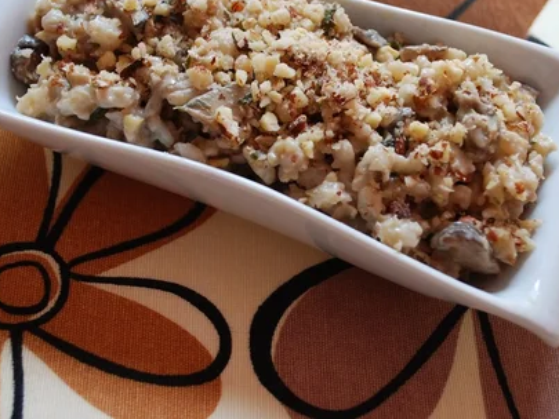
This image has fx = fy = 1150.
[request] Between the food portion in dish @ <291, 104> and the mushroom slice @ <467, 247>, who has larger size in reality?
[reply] It'd be the food portion in dish.
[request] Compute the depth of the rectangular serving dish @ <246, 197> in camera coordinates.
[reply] Estimated at 12.3 in.
